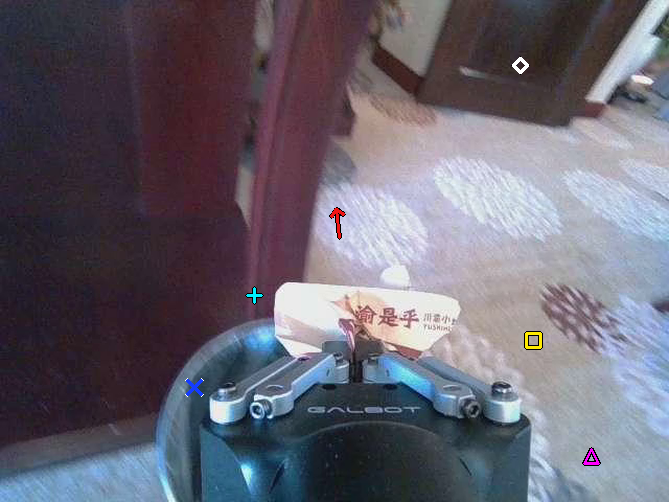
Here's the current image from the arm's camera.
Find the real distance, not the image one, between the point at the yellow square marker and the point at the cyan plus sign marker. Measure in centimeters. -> 67.9
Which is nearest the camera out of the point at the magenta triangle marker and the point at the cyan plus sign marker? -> point at the cyan plus sign marker
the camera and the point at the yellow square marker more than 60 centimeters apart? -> Yes
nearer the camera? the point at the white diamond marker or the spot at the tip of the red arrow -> spot at the tip of the red arrow
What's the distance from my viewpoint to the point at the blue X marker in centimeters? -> 38.4
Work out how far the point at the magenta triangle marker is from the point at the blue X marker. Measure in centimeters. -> 70.6
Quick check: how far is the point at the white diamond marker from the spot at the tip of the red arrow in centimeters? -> 129.9
